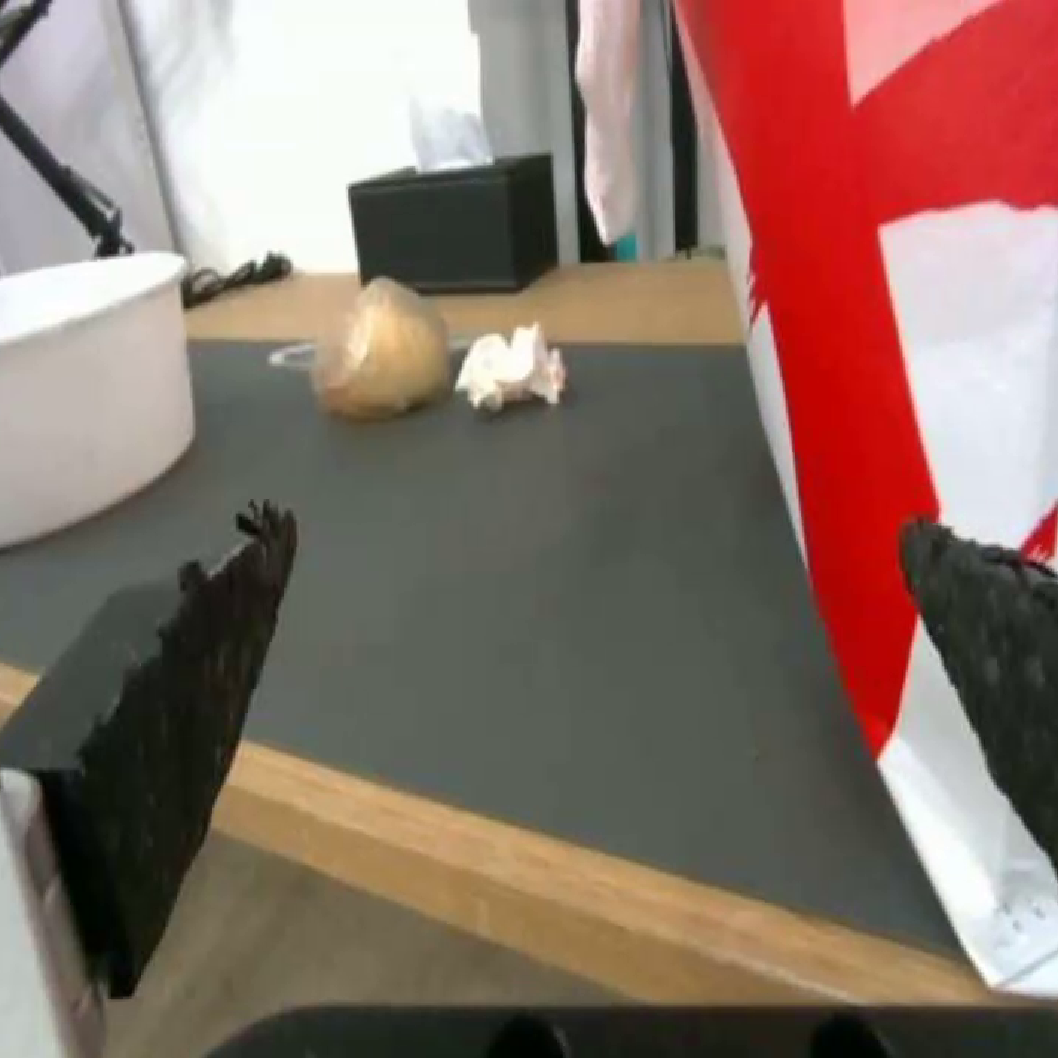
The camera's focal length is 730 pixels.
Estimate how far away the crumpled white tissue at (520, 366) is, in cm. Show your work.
Real size: about 7.1 cm
Edges: (457, 375), (563, 361)
Size in pixels = sqrt((563 - 457)^2 + (375 - 361)^2) = 107 px
Distance from the camera = focal length * real size / size in pixels = 730 * 7.1 / 107 = 48.4 cm
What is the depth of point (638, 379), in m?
0.510
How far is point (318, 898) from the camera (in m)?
1.240
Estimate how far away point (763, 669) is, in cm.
26.7
